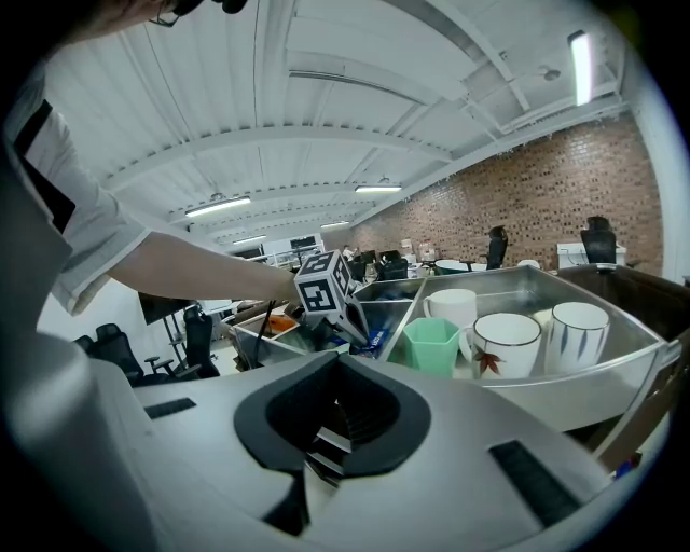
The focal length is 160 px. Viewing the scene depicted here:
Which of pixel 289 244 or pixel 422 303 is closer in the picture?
pixel 422 303

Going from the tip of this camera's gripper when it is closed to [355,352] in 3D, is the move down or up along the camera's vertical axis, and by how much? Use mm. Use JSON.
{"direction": "down", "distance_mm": 99}

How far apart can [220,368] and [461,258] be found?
4735 millimetres

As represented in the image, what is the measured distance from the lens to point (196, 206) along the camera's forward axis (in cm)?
251.7

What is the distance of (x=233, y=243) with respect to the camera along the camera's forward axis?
376.9 centimetres

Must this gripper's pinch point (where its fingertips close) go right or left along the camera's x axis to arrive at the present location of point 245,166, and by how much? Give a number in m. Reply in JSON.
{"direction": "left", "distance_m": 1.496}

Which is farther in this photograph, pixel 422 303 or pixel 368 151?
pixel 368 151

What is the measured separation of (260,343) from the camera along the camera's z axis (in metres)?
0.308

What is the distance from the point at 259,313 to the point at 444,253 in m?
3.859

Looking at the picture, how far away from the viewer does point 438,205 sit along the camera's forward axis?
3.175m

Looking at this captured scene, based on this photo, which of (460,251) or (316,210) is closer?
(460,251)

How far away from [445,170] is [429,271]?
7.187ft

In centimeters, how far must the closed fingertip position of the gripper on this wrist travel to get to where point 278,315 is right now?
40.3

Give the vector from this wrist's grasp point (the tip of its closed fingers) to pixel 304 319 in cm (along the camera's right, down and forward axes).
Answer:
(-6.3, 2.9, 18.1)

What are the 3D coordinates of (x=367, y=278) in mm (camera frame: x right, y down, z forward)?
(552, 90, 3669)

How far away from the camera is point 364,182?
3.624 metres

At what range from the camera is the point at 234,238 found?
3.756m

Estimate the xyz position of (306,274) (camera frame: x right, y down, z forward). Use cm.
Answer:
(-5.4, -0.1, 23.8)

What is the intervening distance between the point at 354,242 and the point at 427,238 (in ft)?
6.779

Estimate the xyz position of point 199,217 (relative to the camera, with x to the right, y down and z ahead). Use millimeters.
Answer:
(-3316, -1338, 2944)

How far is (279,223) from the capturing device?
4063mm

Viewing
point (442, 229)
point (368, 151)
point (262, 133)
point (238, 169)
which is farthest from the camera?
point (442, 229)

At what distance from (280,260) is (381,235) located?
125.15 inches

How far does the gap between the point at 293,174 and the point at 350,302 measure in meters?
3.148

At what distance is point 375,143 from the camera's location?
6.325ft

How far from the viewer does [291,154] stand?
2.085 m

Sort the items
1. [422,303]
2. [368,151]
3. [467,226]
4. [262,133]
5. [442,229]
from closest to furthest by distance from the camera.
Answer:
[422,303] < [262,133] < [368,151] < [467,226] < [442,229]
